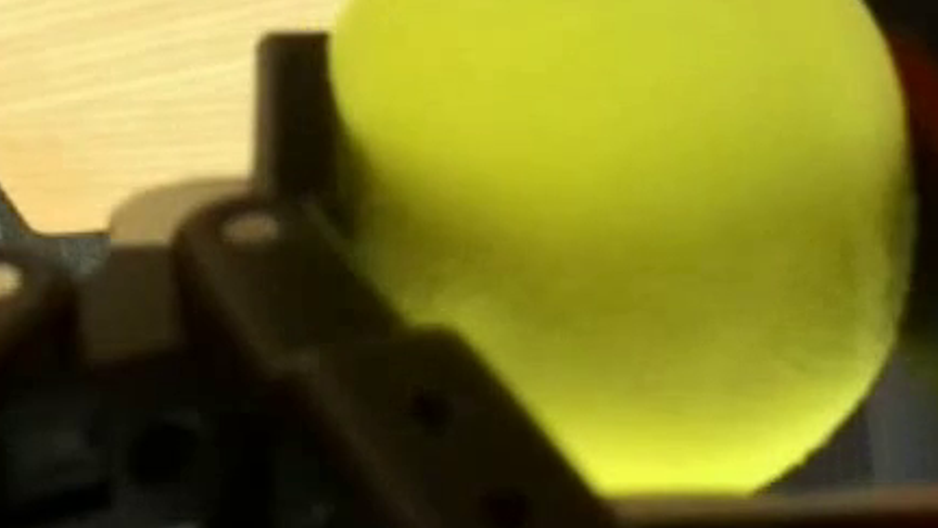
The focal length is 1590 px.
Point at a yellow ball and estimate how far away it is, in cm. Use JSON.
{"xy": [619, 101], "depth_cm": 13.5}
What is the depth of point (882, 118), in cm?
13.8
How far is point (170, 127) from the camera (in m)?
0.335
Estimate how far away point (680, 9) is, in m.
0.139
